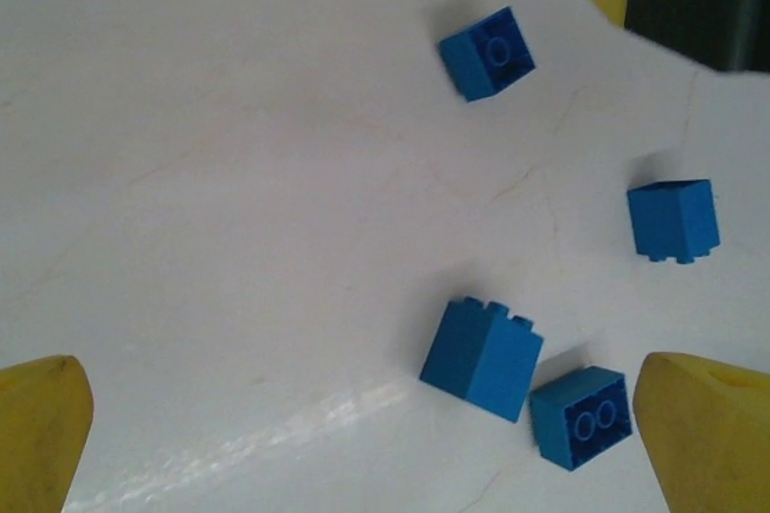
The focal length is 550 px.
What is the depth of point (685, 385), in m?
0.080
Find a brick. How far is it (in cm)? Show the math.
Pixel: (481, 357)
Opposite edges: (435, 335), (533, 373)
Span in pixels = √((533 - 435)² + (373 - 335)²) = 105 px
True span ≈ 4.4 cm
Depth = focal length · true span / span in pixels = 550 · 4.4 / 105 = 23.0 cm
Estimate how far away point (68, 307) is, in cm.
18.0
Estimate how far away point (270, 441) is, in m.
0.209
